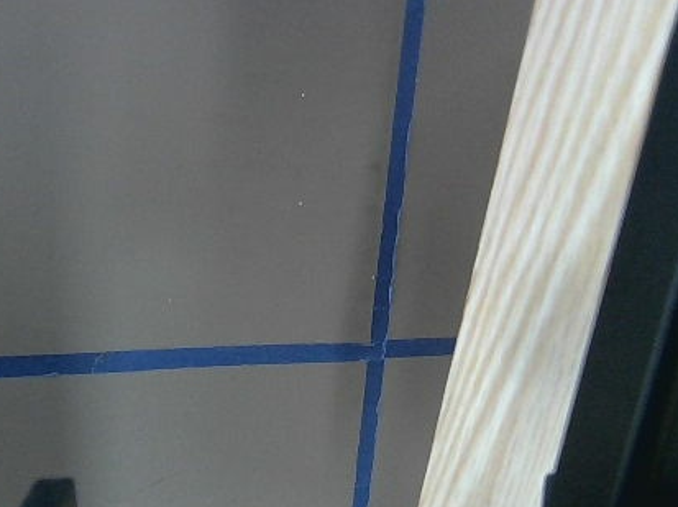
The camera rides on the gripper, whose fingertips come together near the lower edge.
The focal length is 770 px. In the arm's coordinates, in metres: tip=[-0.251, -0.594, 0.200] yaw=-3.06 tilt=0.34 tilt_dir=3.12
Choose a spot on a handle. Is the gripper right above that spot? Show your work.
Handle: pixel (634, 345)
Going straight down, the gripper lands at: (141, 297)
Error right in the picture ≈ 0.027 m
Error up in the picture ≈ 0.045 m, ignoring height (the point only appears below the landing spot because of the viewpoint)
Picture right, in the arm's axes = (cos(yaw), sin(yaw)) = (cos(-3.06), sin(-3.06)) = (-0.997, -0.082)
Picture up, in the arm's axes = (-sin(yaw), cos(yaw)) = (0.082, -0.997)
Move = error right × picture right + error up × picture up = 0.027 × (-0.997, -0.082) + 0.045 × (0.082, -0.997) = (-0.023, -0.047) m
Goal = tip + move = (-0.251, -0.594) + (-0.023, -0.047) = (-0.274, -0.641) m
Distance to move = √((-0.023)² + (-0.047)²) = 0.052 m
Lined up (within 0.02 m)? 0.052 ≥ 0.02, so no
